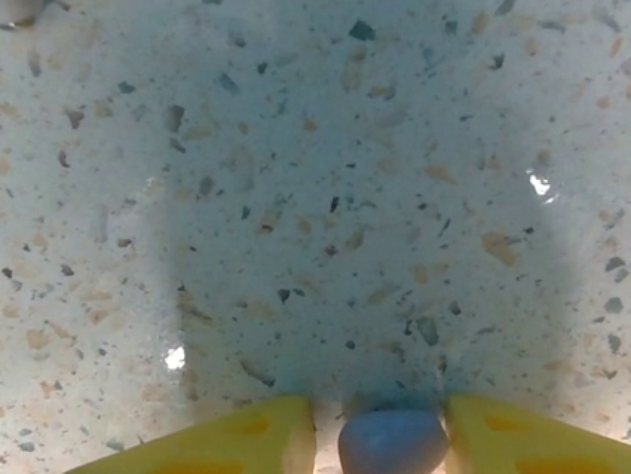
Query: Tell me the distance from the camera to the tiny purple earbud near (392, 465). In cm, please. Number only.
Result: 8.3
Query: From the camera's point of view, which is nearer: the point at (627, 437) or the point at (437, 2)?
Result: point at (437, 2)
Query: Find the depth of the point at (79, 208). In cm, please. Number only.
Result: 8.0
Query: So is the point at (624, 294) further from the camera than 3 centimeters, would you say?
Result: yes
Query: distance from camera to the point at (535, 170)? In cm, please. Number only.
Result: 7.3
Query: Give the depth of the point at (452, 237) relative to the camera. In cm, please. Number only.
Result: 7.8
